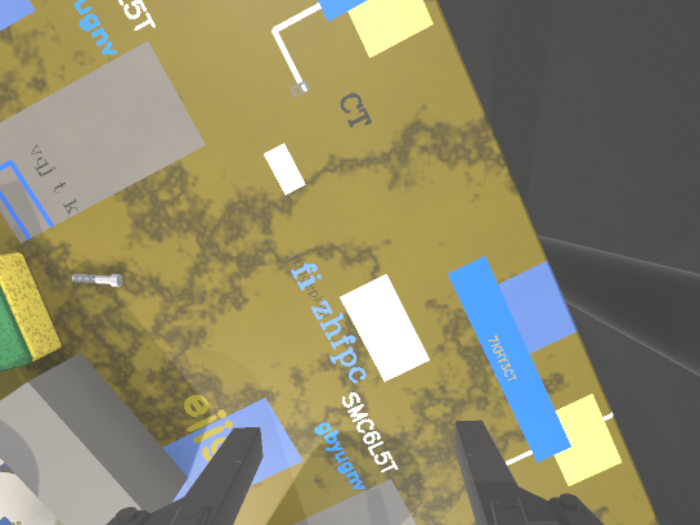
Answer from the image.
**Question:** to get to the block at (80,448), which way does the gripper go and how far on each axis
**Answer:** Left: 18.3 centimetres, down: 7.7 centimetres, forward: 13.1 centimetres.

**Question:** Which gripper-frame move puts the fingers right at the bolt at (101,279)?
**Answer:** Left: 18.5 centimetres, up: 2.2 centimetres, forward: 18.0 centimetres.

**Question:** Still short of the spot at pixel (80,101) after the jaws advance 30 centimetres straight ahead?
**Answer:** Nope.

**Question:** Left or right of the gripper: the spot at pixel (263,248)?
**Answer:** Left.

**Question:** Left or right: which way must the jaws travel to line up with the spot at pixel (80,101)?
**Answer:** Left.

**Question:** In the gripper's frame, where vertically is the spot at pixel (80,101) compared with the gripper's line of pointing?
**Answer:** Up: 14.0 centimetres.

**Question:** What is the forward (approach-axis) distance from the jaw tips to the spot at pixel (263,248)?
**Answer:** 19.0 centimetres.

